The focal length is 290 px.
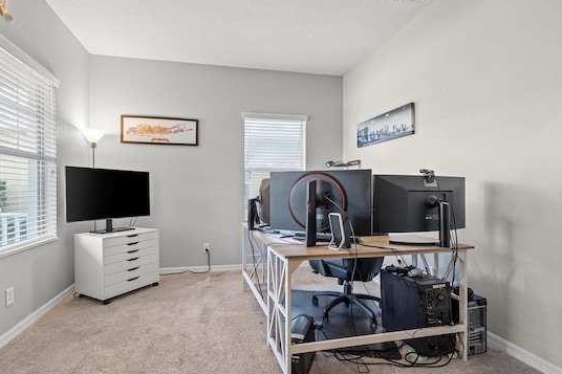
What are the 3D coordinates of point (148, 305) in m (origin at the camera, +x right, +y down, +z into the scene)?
(-1.27, 1.13, 2.70)

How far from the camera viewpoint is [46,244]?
98.4 inches

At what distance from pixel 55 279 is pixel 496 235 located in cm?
372

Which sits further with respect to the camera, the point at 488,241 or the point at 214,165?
the point at 214,165

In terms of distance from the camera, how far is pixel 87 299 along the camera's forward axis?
111 inches

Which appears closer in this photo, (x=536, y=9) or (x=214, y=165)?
(x=536, y=9)

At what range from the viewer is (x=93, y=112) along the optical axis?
3.52m

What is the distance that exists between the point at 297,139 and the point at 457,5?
89.2 inches

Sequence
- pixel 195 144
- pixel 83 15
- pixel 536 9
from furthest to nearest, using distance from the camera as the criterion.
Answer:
pixel 195 144, pixel 83 15, pixel 536 9

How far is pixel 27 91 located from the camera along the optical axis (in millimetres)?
2312

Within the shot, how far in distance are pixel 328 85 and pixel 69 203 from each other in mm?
3567

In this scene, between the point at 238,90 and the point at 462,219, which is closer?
the point at 462,219

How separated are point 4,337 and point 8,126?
1531 millimetres

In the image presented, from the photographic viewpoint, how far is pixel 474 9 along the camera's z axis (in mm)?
2356

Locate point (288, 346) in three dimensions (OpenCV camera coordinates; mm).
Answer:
(39, 881, 1605)

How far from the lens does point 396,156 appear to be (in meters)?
3.25

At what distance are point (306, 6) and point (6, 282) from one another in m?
3.28

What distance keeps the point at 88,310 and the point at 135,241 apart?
754 mm

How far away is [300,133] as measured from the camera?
14.0 feet

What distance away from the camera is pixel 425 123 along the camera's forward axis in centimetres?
286

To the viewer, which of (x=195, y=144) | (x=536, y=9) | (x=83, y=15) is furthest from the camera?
(x=195, y=144)

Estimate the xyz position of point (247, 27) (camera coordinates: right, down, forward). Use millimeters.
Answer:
(-348, -1628, 3029)

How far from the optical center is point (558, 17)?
5.94ft
